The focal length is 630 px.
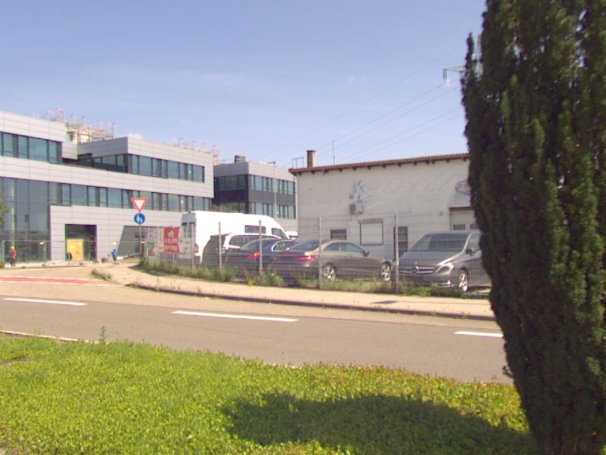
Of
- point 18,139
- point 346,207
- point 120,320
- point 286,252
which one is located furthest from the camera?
point 18,139

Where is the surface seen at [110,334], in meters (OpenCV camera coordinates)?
(-3.20, 1.73, 10.38)

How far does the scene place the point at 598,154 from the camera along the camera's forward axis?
3.25 metres

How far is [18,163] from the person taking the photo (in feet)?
205

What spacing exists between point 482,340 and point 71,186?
65752 mm

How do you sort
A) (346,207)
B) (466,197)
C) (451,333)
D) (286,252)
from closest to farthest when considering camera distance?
(451,333)
(286,252)
(466,197)
(346,207)

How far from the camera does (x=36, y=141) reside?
64.5 m

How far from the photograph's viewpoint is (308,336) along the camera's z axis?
32.8 ft

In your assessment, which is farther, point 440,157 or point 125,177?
point 125,177

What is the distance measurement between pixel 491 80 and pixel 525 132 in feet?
1.35

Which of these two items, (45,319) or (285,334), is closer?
(285,334)

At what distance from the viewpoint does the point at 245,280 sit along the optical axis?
1961 centimetres

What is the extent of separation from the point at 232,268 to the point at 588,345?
517 inches

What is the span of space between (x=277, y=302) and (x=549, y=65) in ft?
38.8

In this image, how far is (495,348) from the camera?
28.2 feet

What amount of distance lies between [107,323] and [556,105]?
10256 millimetres

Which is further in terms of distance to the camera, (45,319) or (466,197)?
(466,197)

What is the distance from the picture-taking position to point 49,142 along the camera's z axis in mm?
66172

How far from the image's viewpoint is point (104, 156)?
78162 millimetres

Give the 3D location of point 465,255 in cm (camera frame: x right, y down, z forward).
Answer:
(358, 62, 1429)

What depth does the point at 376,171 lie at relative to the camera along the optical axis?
38815 mm

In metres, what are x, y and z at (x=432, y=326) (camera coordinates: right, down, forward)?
(2.19, 1.64, 10.96)

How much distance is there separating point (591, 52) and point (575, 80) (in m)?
0.15
